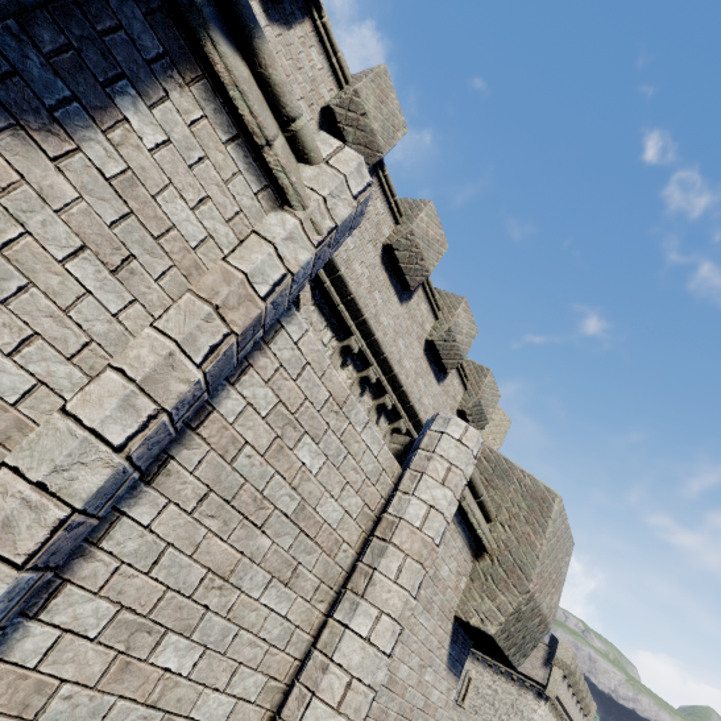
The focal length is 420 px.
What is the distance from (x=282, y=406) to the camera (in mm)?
3065

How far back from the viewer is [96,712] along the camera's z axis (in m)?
2.23

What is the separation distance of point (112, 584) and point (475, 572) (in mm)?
3939

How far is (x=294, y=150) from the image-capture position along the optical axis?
2489 millimetres

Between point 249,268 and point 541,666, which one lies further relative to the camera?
point 541,666

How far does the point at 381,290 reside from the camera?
985 centimetres

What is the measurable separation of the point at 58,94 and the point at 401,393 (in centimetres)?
974

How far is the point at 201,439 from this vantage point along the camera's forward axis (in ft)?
8.47

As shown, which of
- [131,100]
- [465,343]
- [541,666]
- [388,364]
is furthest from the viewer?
[541,666]

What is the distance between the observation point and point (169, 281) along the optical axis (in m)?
1.91

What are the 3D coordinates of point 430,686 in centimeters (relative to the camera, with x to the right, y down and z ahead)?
(72, 338, 437)

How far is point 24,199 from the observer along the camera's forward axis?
1488 mm

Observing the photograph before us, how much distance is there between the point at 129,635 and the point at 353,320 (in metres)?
7.52

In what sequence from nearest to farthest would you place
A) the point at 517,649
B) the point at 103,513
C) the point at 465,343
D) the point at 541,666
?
1. the point at 103,513
2. the point at 517,649
3. the point at 465,343
4. the point at 541,666

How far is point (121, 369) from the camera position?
5.71ft

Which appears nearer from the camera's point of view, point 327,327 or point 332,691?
point 332,691

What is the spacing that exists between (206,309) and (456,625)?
464 cm

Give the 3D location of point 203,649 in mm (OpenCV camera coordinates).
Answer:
(-1025, 1882, 2711)

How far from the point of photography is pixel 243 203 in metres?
2.17

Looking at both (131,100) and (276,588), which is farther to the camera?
(276,588)

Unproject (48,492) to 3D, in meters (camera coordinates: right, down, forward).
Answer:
(-1.16, 0.49, 1.53)

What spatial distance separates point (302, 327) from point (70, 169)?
1769 millimetres

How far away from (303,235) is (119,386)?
4.13 feet
